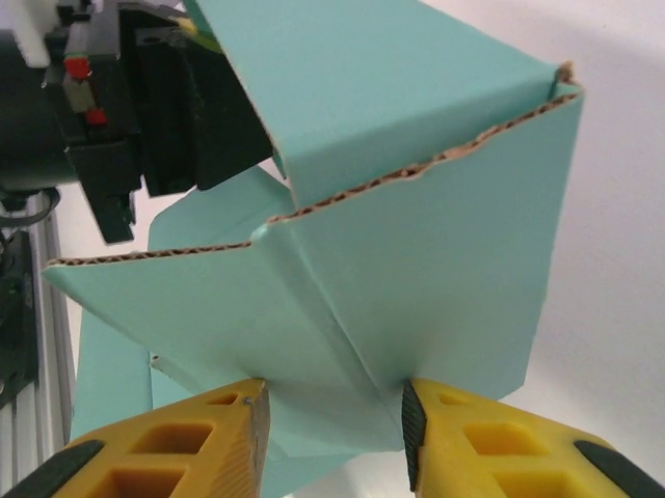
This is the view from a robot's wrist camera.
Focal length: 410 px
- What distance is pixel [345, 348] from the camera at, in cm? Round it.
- 8 cm or so.
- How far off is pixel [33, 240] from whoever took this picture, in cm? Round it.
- It's roughly 48 cm from the lens.
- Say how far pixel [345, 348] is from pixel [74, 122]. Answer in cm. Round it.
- Close to 12 cm.
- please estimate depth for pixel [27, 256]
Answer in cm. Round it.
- 46 cm, roughly.
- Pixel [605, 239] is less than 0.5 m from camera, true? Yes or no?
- Yes.
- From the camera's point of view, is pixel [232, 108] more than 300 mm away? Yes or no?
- No.
